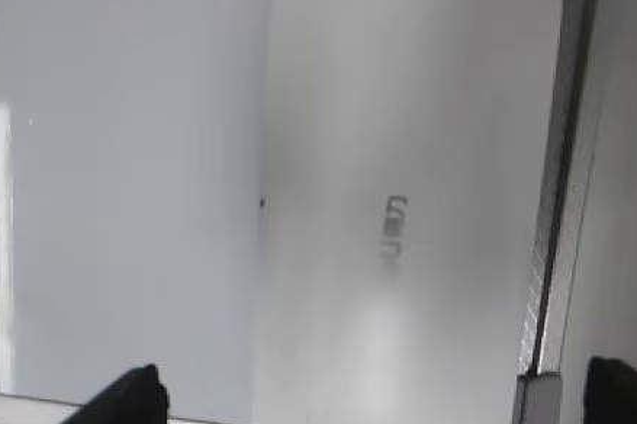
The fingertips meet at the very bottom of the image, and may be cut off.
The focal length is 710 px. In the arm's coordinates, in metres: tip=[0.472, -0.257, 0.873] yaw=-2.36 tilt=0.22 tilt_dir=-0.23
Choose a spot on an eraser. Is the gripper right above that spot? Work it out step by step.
Eraser: pixel (396, 215)
Spot straight below the gripper: (392, 317)
Gap right in the picture ≈ 0.001 m
Gap up in the picture ≈ 0.025 m
Picture right, in the arm's axes = (cos(yaw), sin(yaw)) = (cos(-2.36), sin(-2.36)) = (-0.710, -0.704)
Picture up, in the arm's axes = (-sin(yaw), cos(yaw)) = (0.704, -0.710)
Move = gap right * picture right + gap up * picture up = 0.001 * (-0.710, -0.704) + 0.025 * (0.704, -0.710) = (0.017, -0.018) m
Goal = tip + move = (0.472, -0.257) + (0.017, -0.018) = (0.489, -0.275) m
Distance to move = sqrt(0.017^2 + (-0.018)^2) = 0.025 m
Lined up (within 0.02 m)? 0.025 >= 0.02, so no
